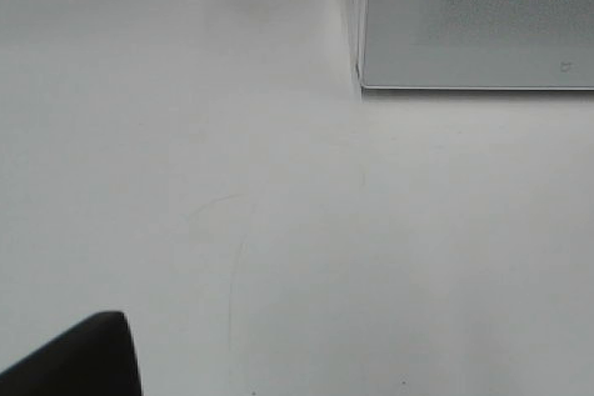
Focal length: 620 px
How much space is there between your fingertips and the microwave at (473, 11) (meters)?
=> 0.403 m
